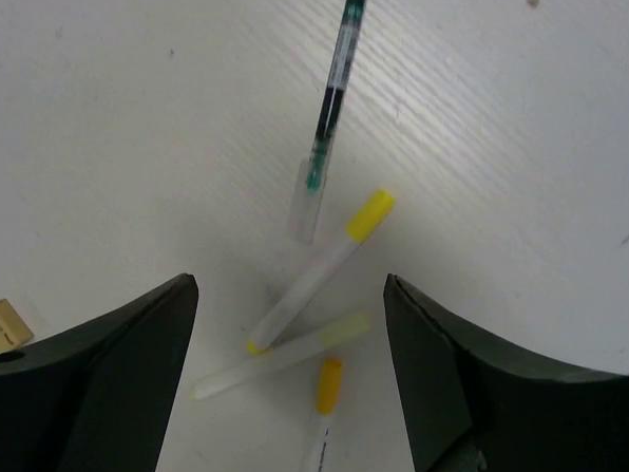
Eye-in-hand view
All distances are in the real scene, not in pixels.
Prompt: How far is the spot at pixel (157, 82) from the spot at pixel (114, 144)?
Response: 4.5 centimeters.

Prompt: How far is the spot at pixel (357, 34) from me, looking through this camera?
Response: 20.9 centimeters.

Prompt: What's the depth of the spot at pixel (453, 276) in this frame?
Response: 22.7 centimeters.

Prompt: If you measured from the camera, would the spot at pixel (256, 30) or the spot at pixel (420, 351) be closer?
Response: The spot at pixel (420, 351).

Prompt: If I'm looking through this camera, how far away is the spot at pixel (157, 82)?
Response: 23.0 centimeters.

